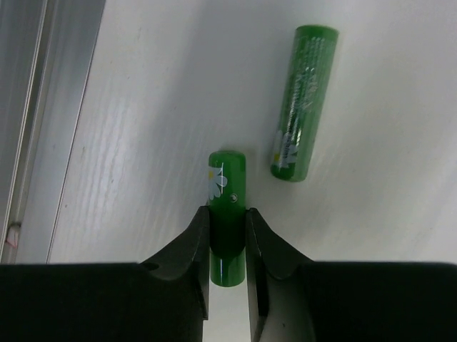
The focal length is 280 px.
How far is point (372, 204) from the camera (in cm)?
14.7
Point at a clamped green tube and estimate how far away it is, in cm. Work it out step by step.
Position in the image: (228, 185)
Opposite edges: (227, 150), (227, 286)
Apparent size = 286 - 150 = 136 px
True size ≈ 6.5 cm
Depth = focal length × true size / apparent size = 280 × 6.5 / 136 = 13.4 cm
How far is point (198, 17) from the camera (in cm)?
12.7
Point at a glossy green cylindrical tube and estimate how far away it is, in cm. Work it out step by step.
Position in the image: (227, 214)
Opposite edges: (227, 150), (227, 286)
Apparent size = 286 - 150 = 136 px
True size ≈ 6.5 cm
Depth = focal length × true size / apparent size = 280 × 6.5 / 136 = 13.4 cm
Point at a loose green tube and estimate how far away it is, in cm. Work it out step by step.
Position in the image: (303, 103)
Opposite edges: (285, 180), (318, 26)
Apparent size = √((318 - 285)² + (180 - 26)²) = 157 px
True size ≈ 6.9 cm
Depth = focal length × true size / apparent size = 280 × 6.9 / 157 = 12.3 cm
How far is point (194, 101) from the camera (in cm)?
13.6
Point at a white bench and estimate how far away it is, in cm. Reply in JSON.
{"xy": [143, 107], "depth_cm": 13.7}
